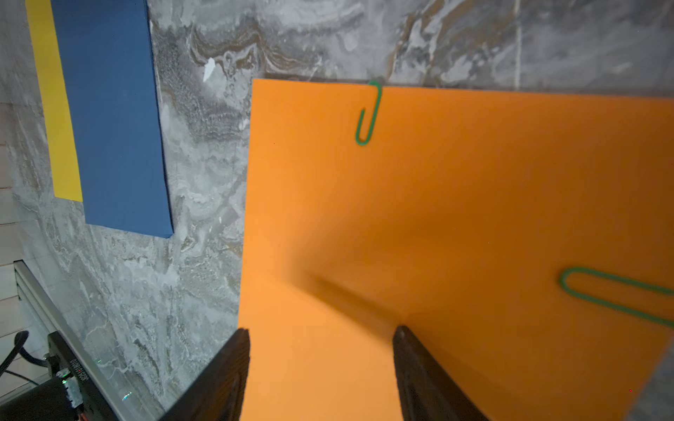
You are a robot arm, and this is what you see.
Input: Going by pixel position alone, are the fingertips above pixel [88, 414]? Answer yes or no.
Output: Yes.
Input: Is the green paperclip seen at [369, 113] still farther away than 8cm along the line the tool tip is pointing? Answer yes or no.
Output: No.
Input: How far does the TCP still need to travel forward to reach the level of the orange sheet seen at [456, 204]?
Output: I'd say 1.0cm.
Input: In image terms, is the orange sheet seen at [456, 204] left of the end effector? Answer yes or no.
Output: No.
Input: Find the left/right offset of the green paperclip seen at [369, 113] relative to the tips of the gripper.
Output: Looks like 1.7cm to the right.
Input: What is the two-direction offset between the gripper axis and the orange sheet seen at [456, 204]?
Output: Move the gripper 4.5cm to the right and 5.3cm up.
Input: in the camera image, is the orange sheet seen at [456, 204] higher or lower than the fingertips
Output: The orange sheet seen at [456, 204] is higher in the camera image.
